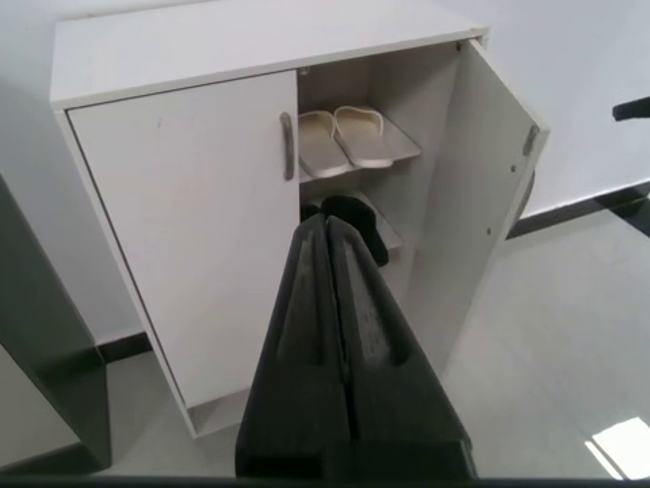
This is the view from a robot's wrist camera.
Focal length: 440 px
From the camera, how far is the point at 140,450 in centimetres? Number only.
97.8
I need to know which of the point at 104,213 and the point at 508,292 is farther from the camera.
point at 508,292
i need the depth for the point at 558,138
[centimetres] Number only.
130.6
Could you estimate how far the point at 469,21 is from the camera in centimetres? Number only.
60.6
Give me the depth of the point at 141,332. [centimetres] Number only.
109.8
